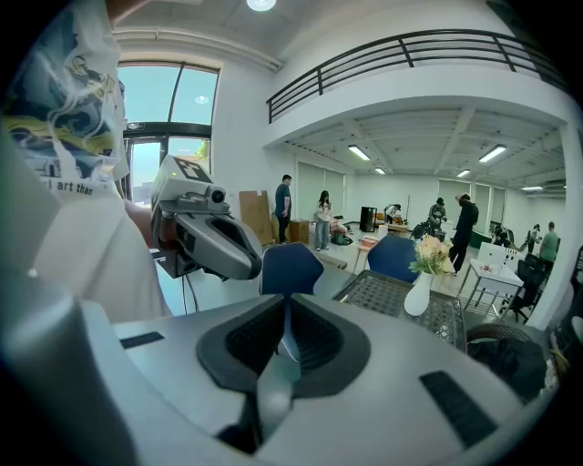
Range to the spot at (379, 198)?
approx. 5.4 meters
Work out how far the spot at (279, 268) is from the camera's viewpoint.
approx. 0.8 meters
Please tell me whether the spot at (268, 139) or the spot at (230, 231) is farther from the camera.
the spot at (268, 139)
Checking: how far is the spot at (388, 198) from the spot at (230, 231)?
approx. 6.7 meters
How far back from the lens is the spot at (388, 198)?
approx. 5.1 meters
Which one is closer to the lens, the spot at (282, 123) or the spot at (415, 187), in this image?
the spot at (282, 123)
